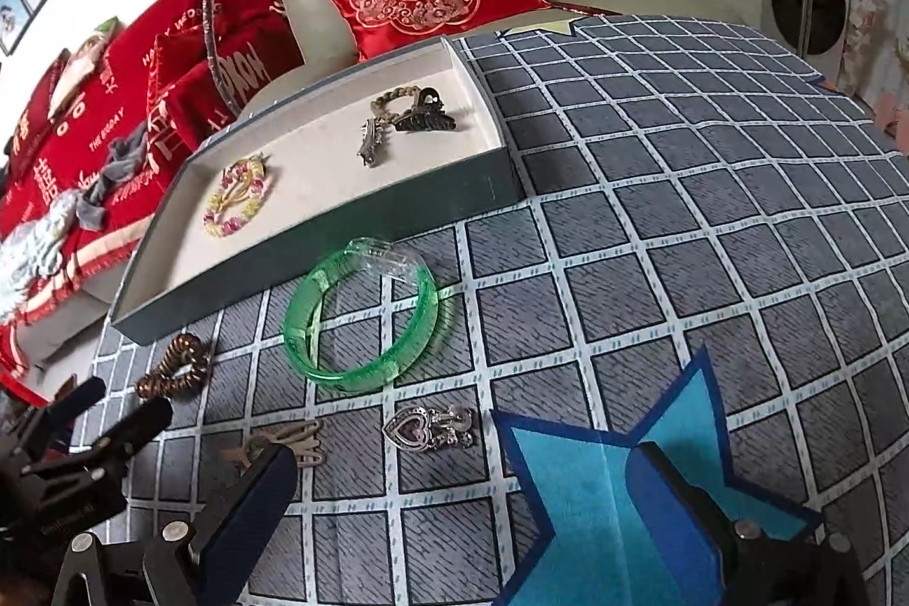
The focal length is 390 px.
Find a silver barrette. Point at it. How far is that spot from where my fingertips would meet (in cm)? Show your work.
Where the fingertips would meet: at (463, 443), depth ≈ 12.9 cm
Silver barrette: at (415, 428), depth ≈ 14.6 cm
Forward = object depth − fingertip depth = 14.6 − 12.9 = 1.7 cm
Right of the fingertips ≈ -1.8 cm
Down from the fingertips ≈ -0.1 cm
Straight-line distance = √(forward² + right² + down²) = √(1.7² + (-1.8)² + (-0.1)²) = 2.5 cm
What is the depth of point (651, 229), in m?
0.162
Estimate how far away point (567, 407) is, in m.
0.136
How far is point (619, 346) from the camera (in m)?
0.141
